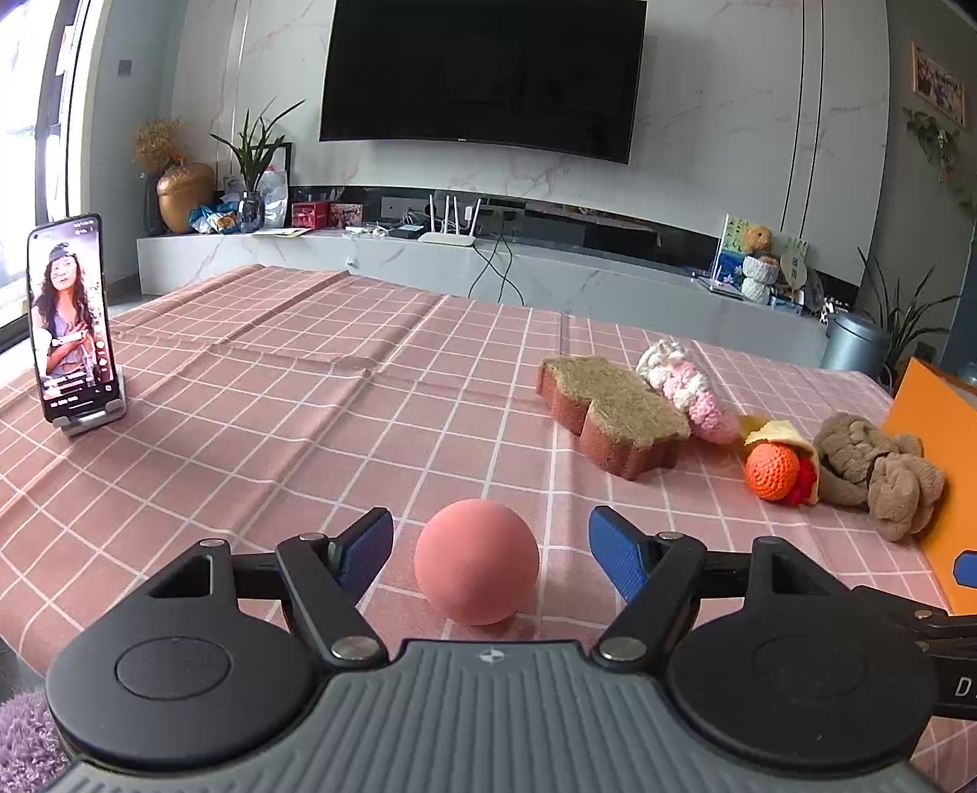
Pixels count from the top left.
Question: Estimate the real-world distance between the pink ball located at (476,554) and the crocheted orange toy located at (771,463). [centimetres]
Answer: Just about 22.5 centimetres.

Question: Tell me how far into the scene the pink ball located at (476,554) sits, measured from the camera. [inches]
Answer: It's about 6.6 inches away.

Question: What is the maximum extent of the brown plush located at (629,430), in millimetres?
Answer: I'd guess 126 millimetres.

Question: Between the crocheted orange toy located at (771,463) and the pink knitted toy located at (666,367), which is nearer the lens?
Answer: Going with the crocheted orange toy.

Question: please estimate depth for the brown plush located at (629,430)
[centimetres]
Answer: 28.5 centimetres from the camera.

